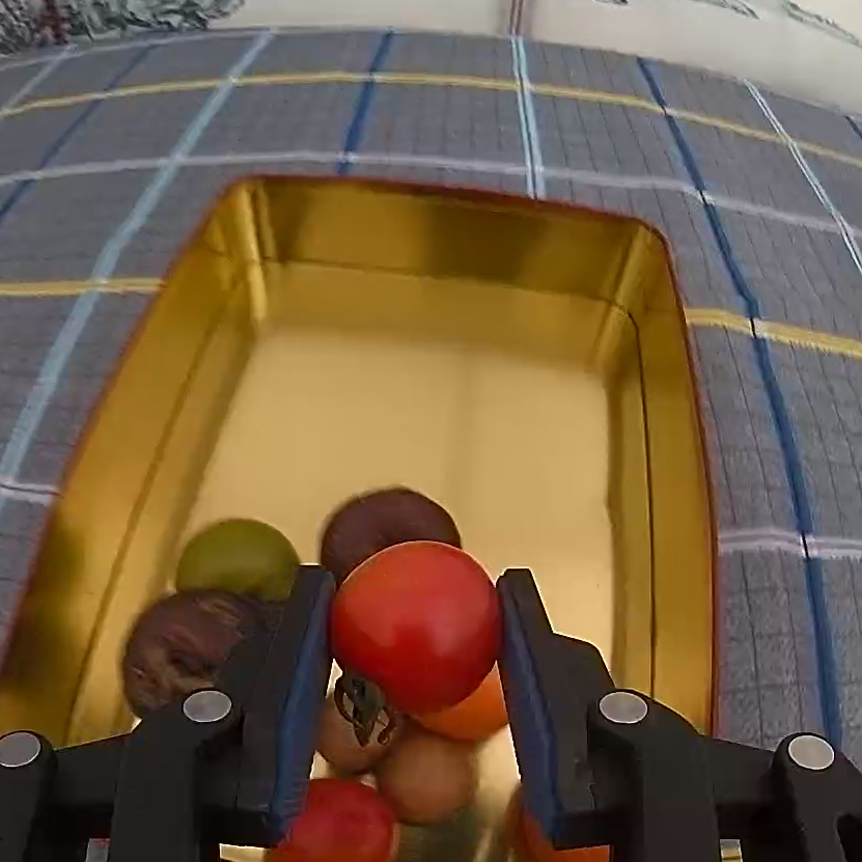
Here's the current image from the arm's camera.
Operator: The orange fruit at (480,716) or the round red tomato-like fruit at (417,613), which one's closer?
Robot: The round red tomato-like fruit.
Operator: How wide is the round red tomato-like fruit at (417,613), for grasping purposes?
Robot: 2.8 cm.
